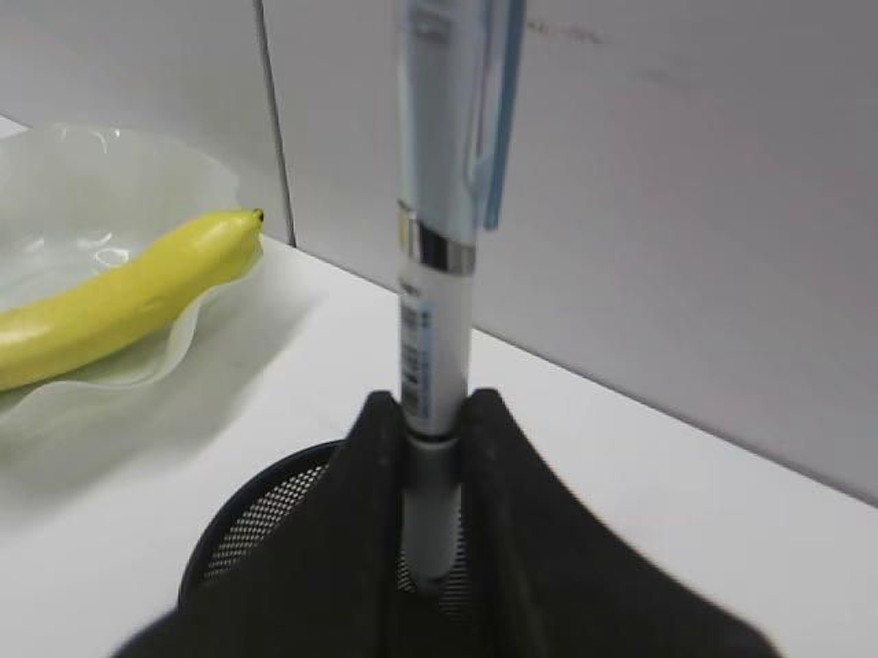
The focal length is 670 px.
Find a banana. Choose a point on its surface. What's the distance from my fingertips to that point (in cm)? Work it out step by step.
Where the fingertips would meet: at (435, 444), depth ~ 12.1 cm
Banana: at (62, 332), depth ~ 29.8 cm
Ahead = object depth - fingertip depth = 29.8 - 12.1 = 17.7 cm
Right of the fingertips ~ -16.5 cm
Down from the fingertips ~ -1.3 cm
Total distance = sqrt(ahead**2 + right**2 + down**2) = sqrt(17.7**2 + (-16.5)**2 + (-1.3)**2) = 24.2 cm
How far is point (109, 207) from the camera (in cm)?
40.0
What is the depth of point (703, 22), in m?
0.223
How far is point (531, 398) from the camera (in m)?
0.329
